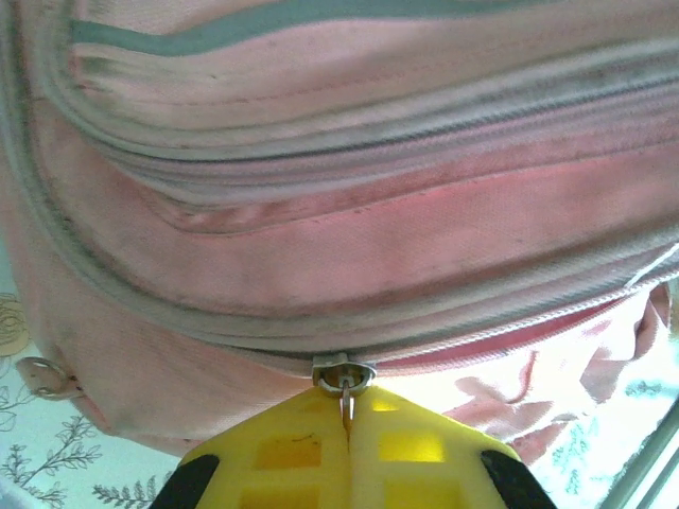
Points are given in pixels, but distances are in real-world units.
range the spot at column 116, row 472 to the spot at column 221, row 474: 183 millimetres
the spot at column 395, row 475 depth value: 59 millimetres
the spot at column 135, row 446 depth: 202 millimetres
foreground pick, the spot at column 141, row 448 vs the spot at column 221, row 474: the spot at column 221, row 474
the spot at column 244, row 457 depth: 63 millimetres
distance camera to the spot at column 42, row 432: 191 millimetres
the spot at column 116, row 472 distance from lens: 198 millimetres
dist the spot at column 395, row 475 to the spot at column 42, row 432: 204 millimetres
